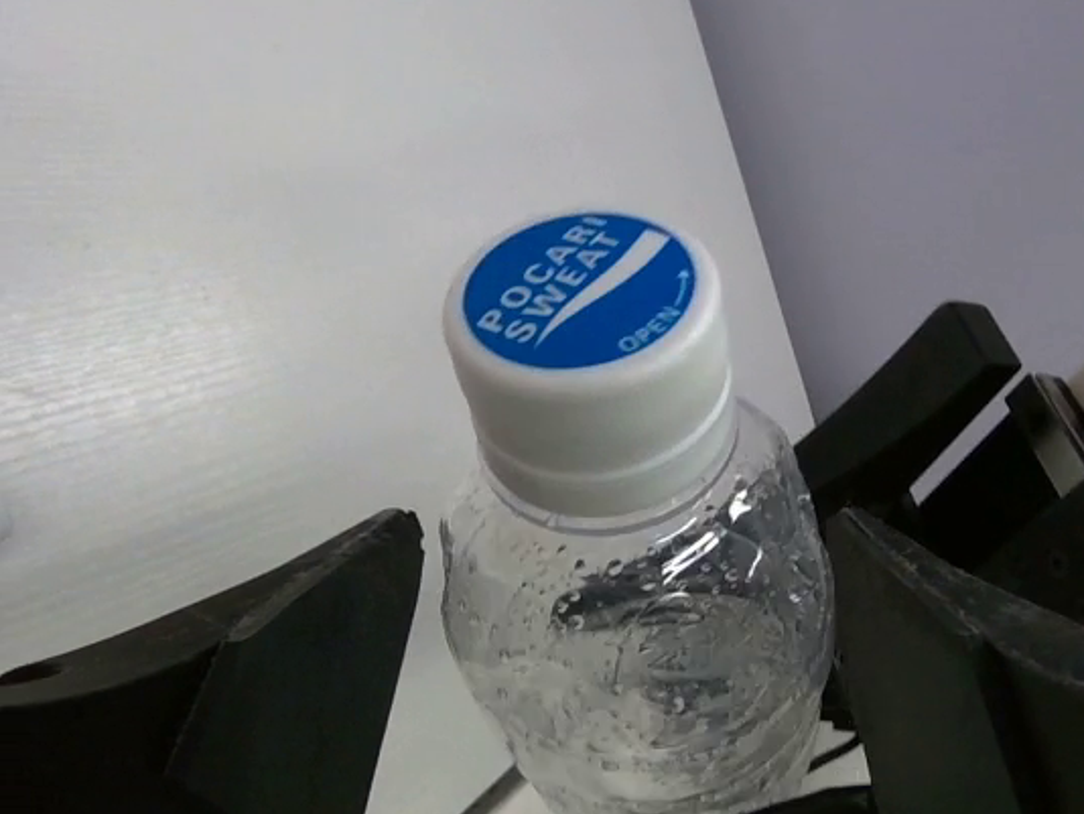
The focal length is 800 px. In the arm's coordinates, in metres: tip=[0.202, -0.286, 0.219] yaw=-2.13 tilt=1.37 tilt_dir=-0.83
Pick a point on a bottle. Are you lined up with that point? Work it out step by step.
Bottle: pixel (636, 605)
Where the gripper would land, going straight down: (155, 614)
Error right in the image ≈ -0.007 m, after correcting for the viewing angle (in raw pixels, the point is right of the landing spot)
Error up in the image ≈ -0.016 m
Image right, in the arm's axes = (cos(yaw), sin(yaw)) = (cos(-2.13), sin(-2.13)) = (-0.531, -0.848)
Image up, in the arm's axes = (-sin(yaw), cos(yaw)) = (0.848, -0.531)
Move = error right · image right + error up · image up = -0.007 · (-0.531, -0.848) + (-0.016) · (0.848, -0.531) = (-0.010, 0.014) m
Goal = tip + move = (0.202, -0.286) + (-0.010, 0.014) = (0.192, -0.272) m
Distance to move = √((-0.010)² + 0.014²) = 0.017 m
Lined up (within 0.02 m)? 0.017 < 0.02, so yes
